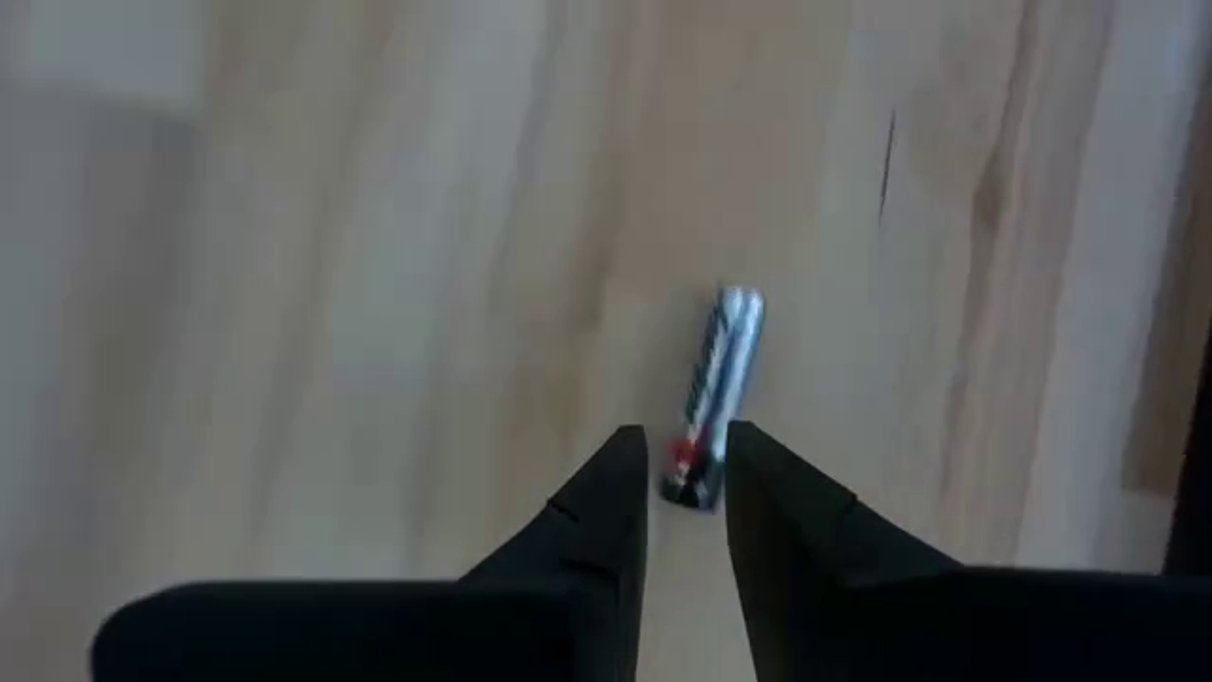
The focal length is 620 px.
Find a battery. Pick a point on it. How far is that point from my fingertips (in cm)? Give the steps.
Where the fingertips would meet: pixel (669, 450), depth ≈ 10.9 cm
Battery: pixel (692, 482), depth ≈ 14.1 cm
Ahead = object depth - fingertip depth = 14.1 - 10.9 = 3.2 cm
Right of the fingertips ≈ 0.8 cm
Down from the fingertips ≈ 1.3 cm
Distance = sqrt(ahead^2 + right^2 + down^2) = sqrt(3.2^2 + 0.8^2 + 1.3^2) = 3.5 cm
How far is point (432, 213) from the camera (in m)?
0.14
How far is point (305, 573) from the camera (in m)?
0.14
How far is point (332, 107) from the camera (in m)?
0.14
